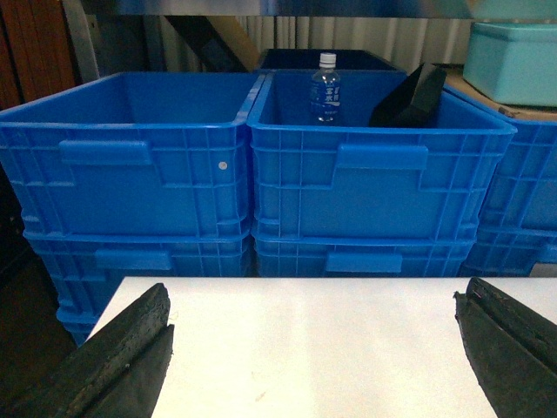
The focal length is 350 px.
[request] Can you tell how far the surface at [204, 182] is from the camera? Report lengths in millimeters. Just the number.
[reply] 433
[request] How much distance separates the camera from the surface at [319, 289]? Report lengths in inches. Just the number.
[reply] 18.5
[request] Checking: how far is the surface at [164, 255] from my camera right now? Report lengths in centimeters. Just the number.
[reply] 47.2
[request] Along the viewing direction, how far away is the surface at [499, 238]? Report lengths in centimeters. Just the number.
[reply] 51.6
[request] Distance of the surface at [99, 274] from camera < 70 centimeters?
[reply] yes
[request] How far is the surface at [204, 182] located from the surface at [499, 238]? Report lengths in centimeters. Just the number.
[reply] 43.1
